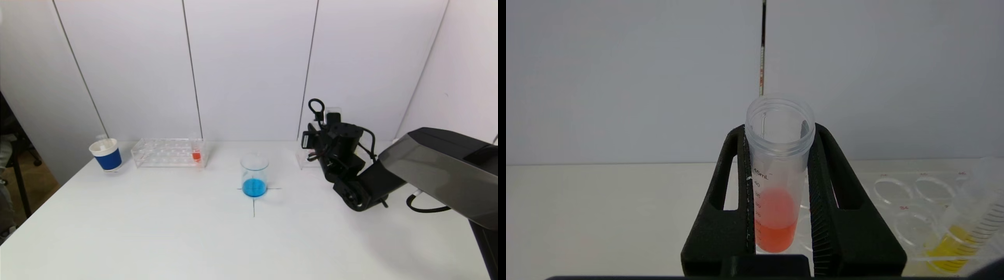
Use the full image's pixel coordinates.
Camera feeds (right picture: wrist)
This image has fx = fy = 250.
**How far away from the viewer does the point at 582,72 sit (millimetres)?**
Roughly 257 mm from the viewpoint.

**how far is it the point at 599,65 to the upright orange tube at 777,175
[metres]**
0.236 m or so.

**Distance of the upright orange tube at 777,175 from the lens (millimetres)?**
It's about 116 mm away.

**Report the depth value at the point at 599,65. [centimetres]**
The camera is 25.3 cm from the point at 599,65.

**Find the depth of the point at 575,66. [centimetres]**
Its depth is about 25.2 cm.

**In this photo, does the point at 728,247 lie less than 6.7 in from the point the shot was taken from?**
yes

